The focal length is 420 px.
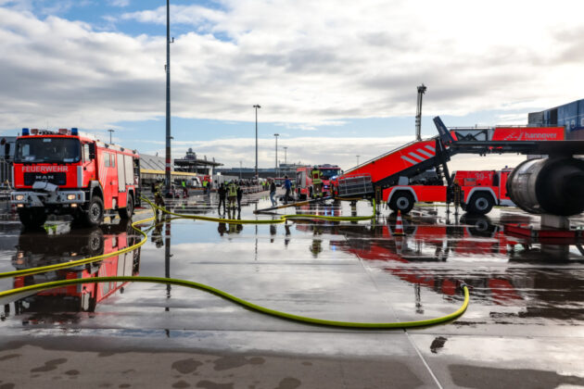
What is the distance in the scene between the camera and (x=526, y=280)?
725cm

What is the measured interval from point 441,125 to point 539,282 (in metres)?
13.1

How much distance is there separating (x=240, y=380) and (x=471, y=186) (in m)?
18.4

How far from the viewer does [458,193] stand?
19.3 meters

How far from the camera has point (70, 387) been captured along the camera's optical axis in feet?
11.7

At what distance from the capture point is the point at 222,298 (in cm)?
608

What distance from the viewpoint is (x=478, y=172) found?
19922mm

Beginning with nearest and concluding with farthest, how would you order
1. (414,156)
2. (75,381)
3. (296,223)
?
(75,381) < (296,223) < (414,156)

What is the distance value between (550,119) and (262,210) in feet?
220

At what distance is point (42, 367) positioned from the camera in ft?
12.8

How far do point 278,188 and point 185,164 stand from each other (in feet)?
62.5

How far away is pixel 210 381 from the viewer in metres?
3.68

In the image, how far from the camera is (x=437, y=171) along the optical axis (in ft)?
64.5

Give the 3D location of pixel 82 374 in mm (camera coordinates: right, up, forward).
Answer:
(-1893, -1632, 3779)

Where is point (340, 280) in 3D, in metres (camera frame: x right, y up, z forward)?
(0.84, -1.47, 7.18)

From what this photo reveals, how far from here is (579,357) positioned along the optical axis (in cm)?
418

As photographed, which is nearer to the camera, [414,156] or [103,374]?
[103,374]

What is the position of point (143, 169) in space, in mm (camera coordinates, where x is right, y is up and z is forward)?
(-22900, 3781, 64250)

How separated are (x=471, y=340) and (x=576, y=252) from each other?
7.24 meters

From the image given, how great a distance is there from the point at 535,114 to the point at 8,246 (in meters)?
84.3

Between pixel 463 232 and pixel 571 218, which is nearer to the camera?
pixel 463 232

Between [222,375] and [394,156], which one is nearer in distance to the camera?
[222,375]

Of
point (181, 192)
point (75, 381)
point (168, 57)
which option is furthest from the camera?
point (181, 192)
